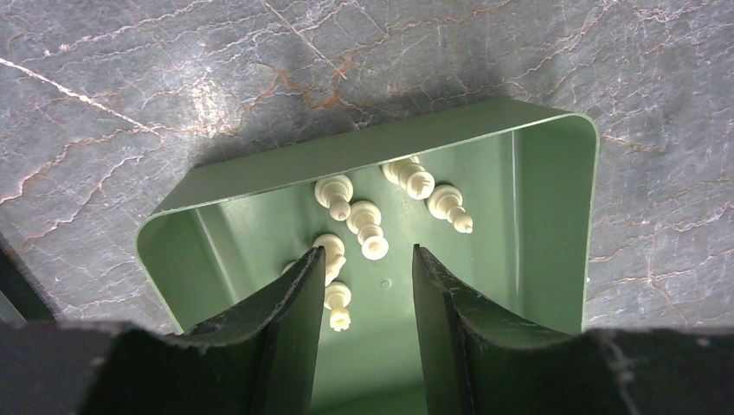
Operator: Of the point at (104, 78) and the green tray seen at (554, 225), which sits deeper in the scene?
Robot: the green tray seen at (554, 225)
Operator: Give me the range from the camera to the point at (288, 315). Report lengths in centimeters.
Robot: 8.2 centimeters
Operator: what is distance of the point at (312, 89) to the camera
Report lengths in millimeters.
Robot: 178 millimeters
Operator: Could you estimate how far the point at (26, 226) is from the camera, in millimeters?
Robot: 178 millimeters
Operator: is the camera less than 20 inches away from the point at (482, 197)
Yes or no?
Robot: yes
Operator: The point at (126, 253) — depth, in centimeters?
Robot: 19.3 centimeters
